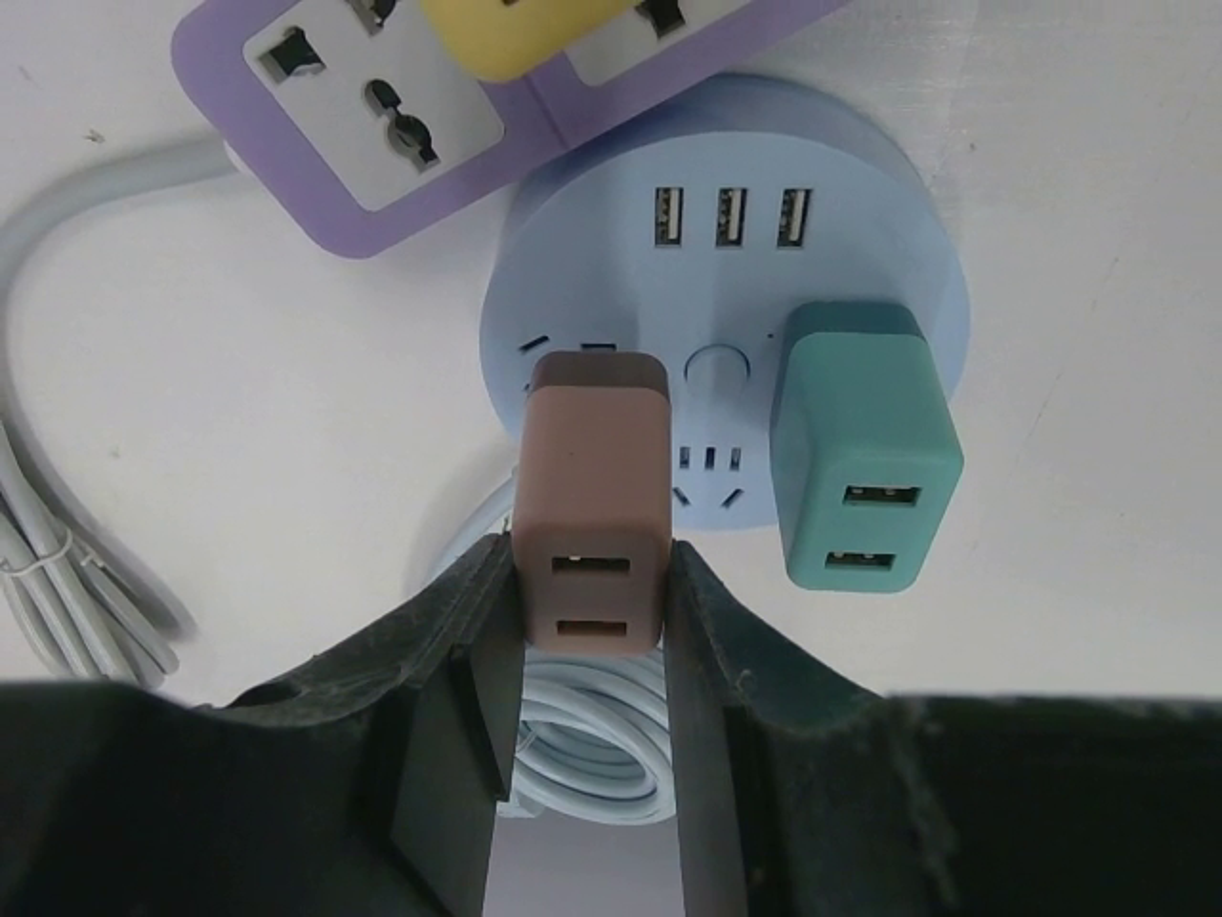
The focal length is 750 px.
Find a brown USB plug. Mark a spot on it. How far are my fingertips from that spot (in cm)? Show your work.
Where the fingertips would meet: pixel (596, 547), depth ≈ 15.0 cm
Brown USB plug: pixel (592, 511), depth ≈ 12.1 cm
Ahead = object depth - fingertip depth = 12.1 - 15.0 = -2.9 cm
Right of the fingertips ≈ 0.0 cm
Down from the fingertips ≈ -0.9 cm
Total distance = √(ahead² + right² + down²) = √((-2.9)² + 0.0² + (-0.9)²) = 3.0 cm
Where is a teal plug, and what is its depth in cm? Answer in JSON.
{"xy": [867, 457], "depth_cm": 12.5}
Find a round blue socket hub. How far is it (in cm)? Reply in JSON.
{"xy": [749, 201], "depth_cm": 14.2}
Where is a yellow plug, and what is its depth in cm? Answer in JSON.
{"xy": [499, 39], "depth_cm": 8.1}
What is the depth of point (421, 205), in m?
0.14
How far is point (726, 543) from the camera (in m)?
0.26
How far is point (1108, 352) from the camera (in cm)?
19.3
